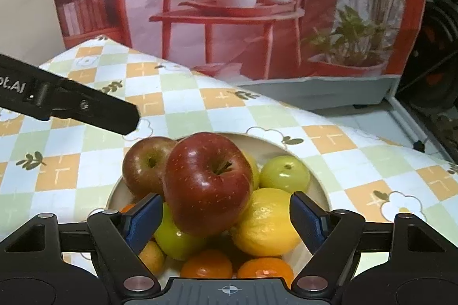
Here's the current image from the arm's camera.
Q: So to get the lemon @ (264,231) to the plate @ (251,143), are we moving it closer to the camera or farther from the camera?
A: Farther.
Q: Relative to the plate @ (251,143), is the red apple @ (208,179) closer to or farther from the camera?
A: Closer.
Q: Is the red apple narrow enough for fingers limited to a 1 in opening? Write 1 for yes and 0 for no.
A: 0
